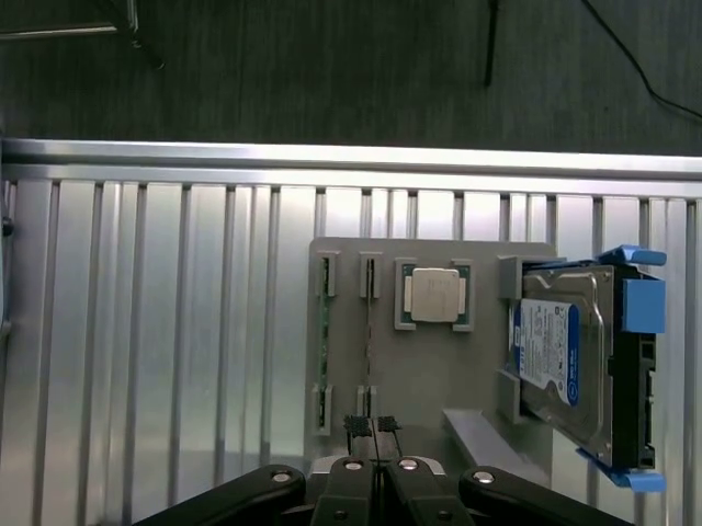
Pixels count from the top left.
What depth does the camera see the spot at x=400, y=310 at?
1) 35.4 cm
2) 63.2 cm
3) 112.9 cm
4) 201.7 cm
1)
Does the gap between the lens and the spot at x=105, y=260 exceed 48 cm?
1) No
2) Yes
1)
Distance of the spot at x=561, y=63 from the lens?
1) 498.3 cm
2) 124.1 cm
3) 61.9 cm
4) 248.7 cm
2)
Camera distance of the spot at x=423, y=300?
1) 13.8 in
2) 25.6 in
1)
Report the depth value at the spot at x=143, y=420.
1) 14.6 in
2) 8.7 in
1)
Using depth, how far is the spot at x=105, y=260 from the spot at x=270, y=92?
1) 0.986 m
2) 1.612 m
1)
